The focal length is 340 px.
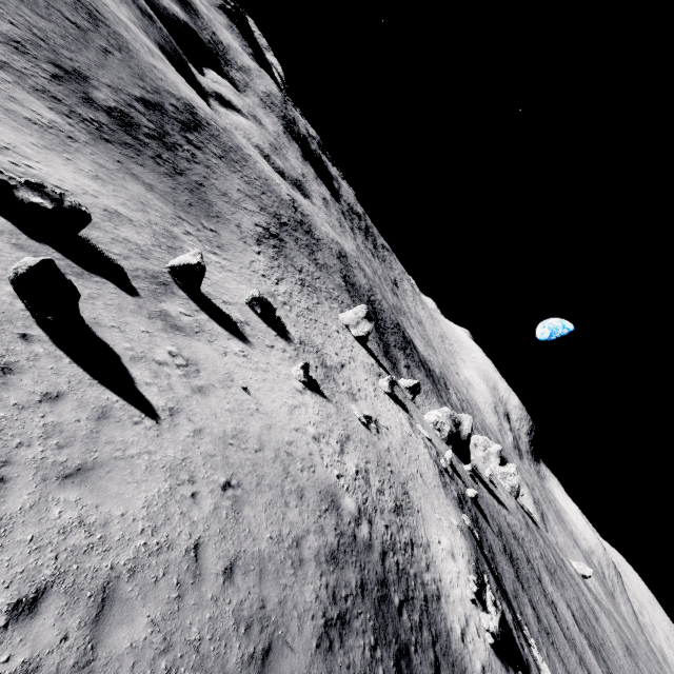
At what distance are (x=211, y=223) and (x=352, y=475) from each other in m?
30.9

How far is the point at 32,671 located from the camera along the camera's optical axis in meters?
4.69

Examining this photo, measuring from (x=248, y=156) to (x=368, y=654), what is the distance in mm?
73347

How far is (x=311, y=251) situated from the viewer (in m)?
67.9

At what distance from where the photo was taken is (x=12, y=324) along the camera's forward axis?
27.5 feet

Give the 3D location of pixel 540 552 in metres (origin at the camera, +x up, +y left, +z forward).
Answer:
(-47.61, -45.05, 74.50)

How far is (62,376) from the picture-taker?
834 centimetres

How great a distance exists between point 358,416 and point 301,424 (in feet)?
33.2

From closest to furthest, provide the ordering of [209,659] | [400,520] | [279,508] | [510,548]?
[209,659], [279,508], [400,520], [510,548]

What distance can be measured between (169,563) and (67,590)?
6.30 ft

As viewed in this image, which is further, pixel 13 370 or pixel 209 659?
pixel 13 370

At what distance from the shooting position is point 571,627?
55062mm

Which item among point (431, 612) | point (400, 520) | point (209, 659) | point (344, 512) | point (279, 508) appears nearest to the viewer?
point (209, 659)

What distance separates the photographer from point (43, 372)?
801cm

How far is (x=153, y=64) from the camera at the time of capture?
47.9m

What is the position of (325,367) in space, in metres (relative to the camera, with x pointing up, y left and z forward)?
(-2.91, 1.07, 32.72)

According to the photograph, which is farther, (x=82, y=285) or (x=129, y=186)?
(x=129, y=186)

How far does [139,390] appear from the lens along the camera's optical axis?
33.4ft

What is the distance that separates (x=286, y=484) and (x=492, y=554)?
36.2 m

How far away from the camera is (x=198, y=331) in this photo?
17.3 metres

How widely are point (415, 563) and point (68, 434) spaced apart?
18.1m

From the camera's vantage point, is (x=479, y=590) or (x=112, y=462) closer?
(x=112, y=462)

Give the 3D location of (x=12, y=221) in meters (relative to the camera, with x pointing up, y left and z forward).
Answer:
(4.08, 11.51, 11.94)
